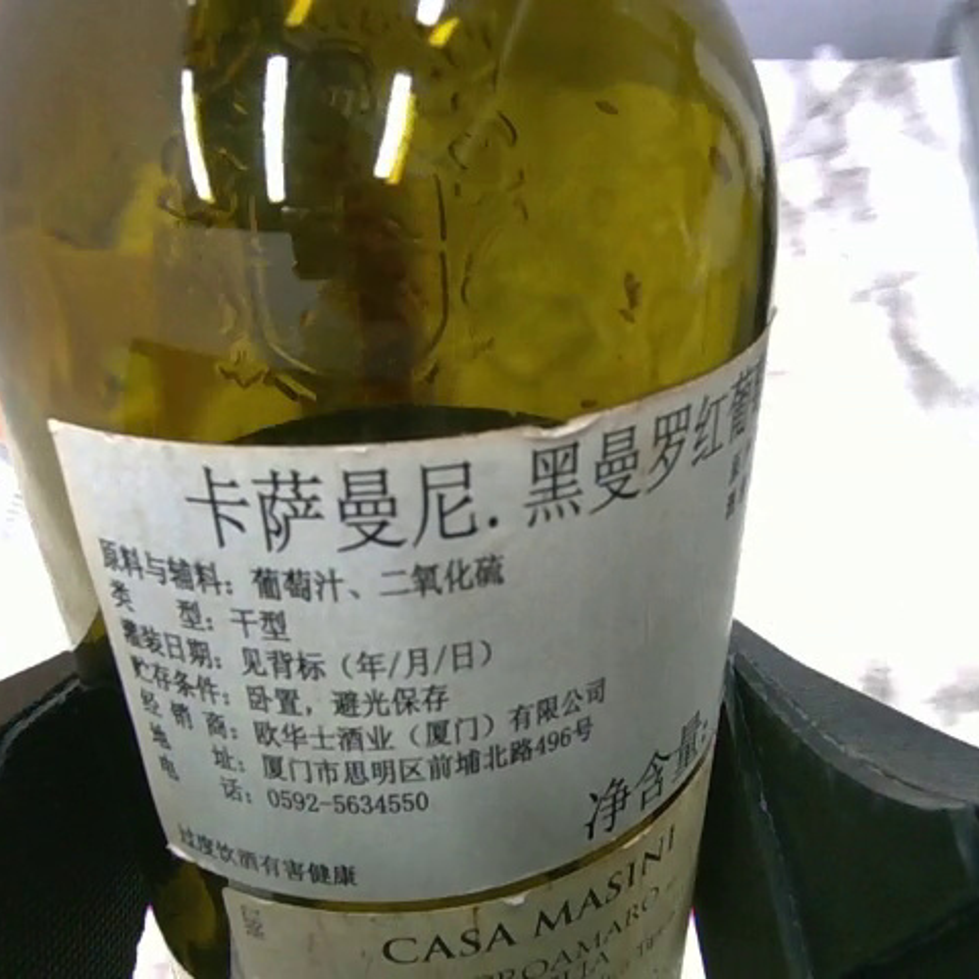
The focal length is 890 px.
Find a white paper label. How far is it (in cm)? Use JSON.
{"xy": [417, 621], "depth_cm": 6.3}
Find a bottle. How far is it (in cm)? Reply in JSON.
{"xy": [364, 233], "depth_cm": 5.7}
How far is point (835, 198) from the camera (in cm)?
48.7
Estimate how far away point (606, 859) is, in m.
0.08
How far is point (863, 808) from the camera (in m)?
0.07
